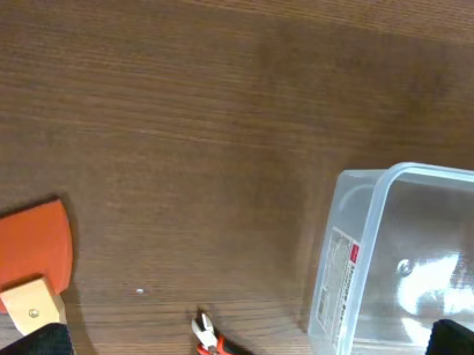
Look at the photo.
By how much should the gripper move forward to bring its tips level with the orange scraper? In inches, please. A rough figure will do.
Around 7 inches forward.
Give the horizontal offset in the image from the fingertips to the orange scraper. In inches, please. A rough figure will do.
For the orange scraper: 8 inches to the left.
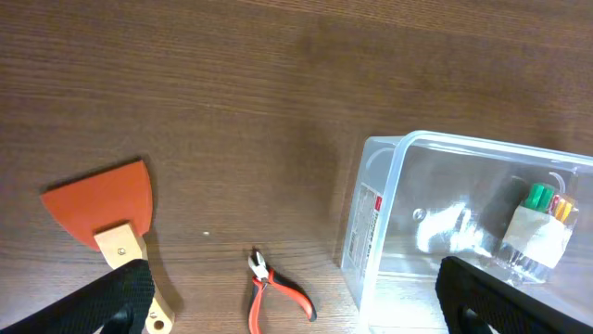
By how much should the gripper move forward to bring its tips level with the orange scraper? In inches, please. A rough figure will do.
Around 7 inches forward.
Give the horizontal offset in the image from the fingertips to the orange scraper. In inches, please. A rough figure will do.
For the orange scraper: 8 inches to the left.
